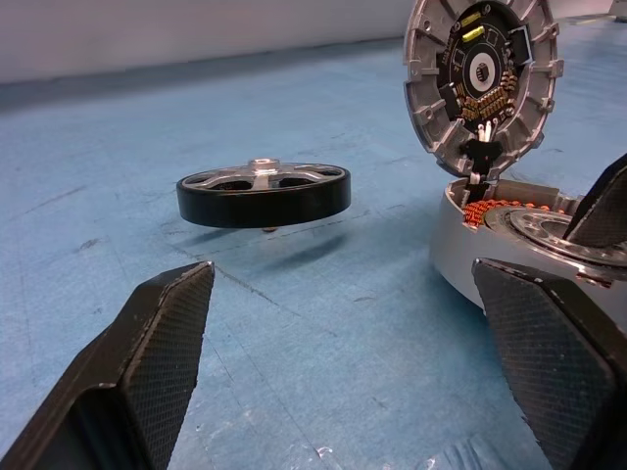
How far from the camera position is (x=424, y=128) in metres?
0.154

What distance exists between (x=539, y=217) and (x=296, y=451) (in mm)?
115

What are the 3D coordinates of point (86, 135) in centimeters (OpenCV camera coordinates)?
(-20.5, -9.4, 34.9)

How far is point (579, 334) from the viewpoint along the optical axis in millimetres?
65

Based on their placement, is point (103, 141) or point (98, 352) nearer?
point (98, 352)

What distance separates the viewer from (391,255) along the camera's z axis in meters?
0.188

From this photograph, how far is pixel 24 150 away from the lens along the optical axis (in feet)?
1.057

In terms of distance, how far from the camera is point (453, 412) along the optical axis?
4.77 inches

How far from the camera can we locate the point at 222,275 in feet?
0.587

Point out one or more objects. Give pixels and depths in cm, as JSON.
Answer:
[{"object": "rotor", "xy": [263, 195], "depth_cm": 16.3}, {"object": "lid", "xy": [481, 72], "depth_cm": 16.1}]

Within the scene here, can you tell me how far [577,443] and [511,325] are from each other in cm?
2.7

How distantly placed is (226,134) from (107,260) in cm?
18.6

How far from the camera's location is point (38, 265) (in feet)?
0.628

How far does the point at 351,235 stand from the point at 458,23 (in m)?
0.106

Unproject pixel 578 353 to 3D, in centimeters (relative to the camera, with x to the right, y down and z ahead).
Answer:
(4.5, 2.0, 6.4)

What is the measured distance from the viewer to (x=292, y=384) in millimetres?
132

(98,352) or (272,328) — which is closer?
(98,352)

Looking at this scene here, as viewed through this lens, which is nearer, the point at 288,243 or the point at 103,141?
the point at 288,243
